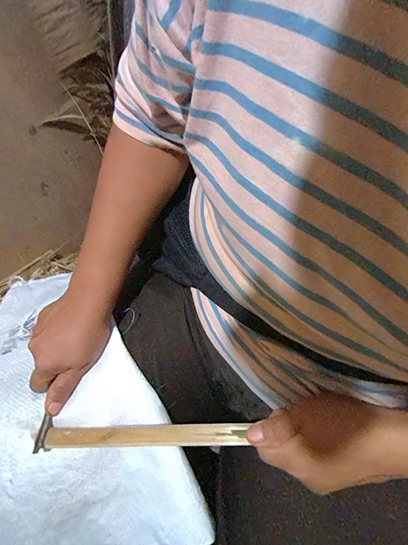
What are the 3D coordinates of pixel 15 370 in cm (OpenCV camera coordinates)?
(-23.1, 11.9, 36.2)

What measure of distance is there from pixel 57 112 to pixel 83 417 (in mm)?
737

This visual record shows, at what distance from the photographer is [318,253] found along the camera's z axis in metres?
0.18

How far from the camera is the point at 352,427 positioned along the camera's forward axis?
0.23 meters

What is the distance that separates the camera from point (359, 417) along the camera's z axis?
0.23 metres

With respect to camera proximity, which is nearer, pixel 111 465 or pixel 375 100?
pixel 375 100

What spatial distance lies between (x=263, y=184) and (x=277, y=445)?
0.21 meters

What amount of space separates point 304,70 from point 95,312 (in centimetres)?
27.9

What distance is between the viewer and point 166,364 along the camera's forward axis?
1.112ft

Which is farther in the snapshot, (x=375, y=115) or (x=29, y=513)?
(x=29, y=513)

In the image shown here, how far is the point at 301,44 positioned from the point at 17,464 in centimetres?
41.9

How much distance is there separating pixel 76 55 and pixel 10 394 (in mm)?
803

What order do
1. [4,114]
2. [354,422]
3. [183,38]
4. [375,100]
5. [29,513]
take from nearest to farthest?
[375,100], [183,38], [354,422], [29,513], [4,114]

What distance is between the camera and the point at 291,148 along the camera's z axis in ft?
0.53

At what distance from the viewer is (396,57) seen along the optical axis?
125 mm

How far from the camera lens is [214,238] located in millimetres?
261

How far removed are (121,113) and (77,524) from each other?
42.7 centimetres

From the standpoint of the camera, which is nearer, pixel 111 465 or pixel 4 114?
pixel 111 465

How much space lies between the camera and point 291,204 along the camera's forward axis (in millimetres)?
174

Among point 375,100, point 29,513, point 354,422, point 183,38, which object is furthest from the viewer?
point 29,513

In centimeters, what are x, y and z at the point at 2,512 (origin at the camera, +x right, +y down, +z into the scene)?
(-20.2, 24.0, 29.6)

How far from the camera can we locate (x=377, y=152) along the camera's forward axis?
0.14 m

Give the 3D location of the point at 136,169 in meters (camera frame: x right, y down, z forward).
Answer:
(-0.067, -0.103, 0.294)
